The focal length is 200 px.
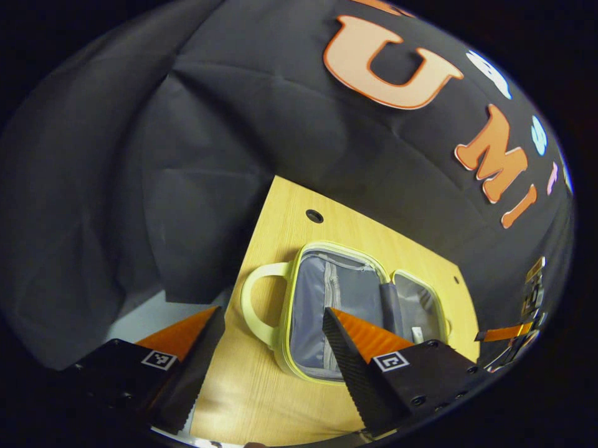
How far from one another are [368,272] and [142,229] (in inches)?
30.66

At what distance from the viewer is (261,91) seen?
421 millimetres

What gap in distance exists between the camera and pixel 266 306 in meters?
0.296

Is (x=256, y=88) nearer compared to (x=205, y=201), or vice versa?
(x=256, y=88)

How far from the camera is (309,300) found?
0.306 metres

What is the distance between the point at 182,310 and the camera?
3.009ft

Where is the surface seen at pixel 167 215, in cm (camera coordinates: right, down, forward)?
(-47.2, -3.7, 60.9)

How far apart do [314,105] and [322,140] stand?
0.392ft

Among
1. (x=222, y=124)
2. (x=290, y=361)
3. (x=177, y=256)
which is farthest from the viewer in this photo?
(x=177, y=256)

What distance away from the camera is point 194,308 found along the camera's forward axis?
3.148ft

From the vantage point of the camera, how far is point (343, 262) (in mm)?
410

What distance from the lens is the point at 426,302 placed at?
470 millimetres

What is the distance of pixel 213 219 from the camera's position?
2.306 ft

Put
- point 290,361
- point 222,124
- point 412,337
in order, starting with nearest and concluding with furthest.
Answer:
point 290,361 → point 412,337 → point 222,124

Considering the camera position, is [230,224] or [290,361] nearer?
[290,361]

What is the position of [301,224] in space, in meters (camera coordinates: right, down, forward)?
(0.006, 0.001, 0.532)

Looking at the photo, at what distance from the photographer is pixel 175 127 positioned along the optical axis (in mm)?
455

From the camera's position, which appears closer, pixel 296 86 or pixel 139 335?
pixel 296 86

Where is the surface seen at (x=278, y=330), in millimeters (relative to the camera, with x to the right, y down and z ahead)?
(-24, 168, 238)

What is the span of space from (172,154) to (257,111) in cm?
30.7

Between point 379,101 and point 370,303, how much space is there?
548 millimetres

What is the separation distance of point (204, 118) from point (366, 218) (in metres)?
0.671

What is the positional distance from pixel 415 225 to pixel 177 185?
884 mm
